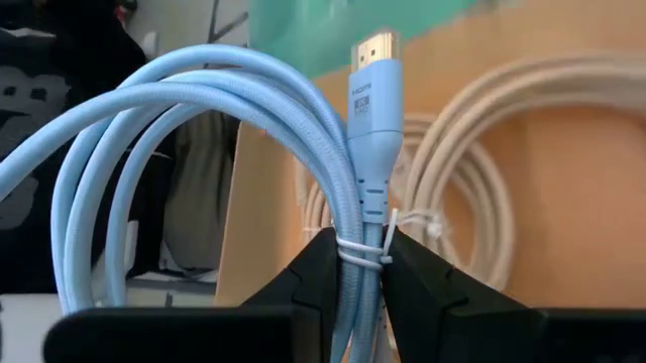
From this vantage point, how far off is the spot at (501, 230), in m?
0.163 m

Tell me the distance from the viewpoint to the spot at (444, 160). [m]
0.160 m

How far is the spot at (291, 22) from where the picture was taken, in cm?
33.9 cm

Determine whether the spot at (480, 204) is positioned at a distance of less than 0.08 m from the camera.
nope

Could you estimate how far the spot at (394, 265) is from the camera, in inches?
3.3 in

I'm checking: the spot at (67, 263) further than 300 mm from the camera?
nope

